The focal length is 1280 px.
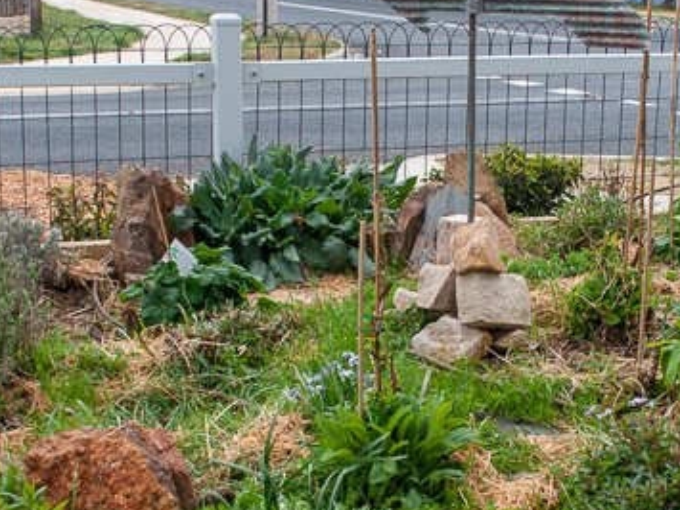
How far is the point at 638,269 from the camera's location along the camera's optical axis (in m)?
5.32

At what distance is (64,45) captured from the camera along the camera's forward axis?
64.9 feet

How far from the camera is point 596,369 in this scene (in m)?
4.82

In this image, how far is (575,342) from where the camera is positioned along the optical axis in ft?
17.3

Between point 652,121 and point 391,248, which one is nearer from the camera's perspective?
point 391,248

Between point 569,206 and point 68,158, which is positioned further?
point 68,158

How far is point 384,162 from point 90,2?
25918mm

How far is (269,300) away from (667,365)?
1928 mm

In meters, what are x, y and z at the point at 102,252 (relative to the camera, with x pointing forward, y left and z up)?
(6.71, 1.21, 0.01)

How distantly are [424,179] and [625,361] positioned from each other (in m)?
3.17

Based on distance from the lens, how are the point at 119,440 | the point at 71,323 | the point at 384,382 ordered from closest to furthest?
the point at 119,440, the point at 384,382, the point at 71,323

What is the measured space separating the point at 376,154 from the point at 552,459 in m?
1.16

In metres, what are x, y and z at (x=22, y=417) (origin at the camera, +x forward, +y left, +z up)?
(4.65, 1.13, -0.58)

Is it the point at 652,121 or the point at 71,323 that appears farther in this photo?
the point at 652,121

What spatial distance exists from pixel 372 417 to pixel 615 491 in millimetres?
788

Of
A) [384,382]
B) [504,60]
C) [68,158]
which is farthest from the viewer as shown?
[68,158]

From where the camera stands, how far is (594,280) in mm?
5315

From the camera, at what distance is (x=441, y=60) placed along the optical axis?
24.1 ft

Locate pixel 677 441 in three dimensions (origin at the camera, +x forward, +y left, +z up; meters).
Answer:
(3.70, -1.00, -0.55)

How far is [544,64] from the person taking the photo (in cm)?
781

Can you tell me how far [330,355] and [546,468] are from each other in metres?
1.23

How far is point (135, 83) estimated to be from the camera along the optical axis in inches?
278

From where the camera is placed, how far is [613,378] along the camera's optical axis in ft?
15.2
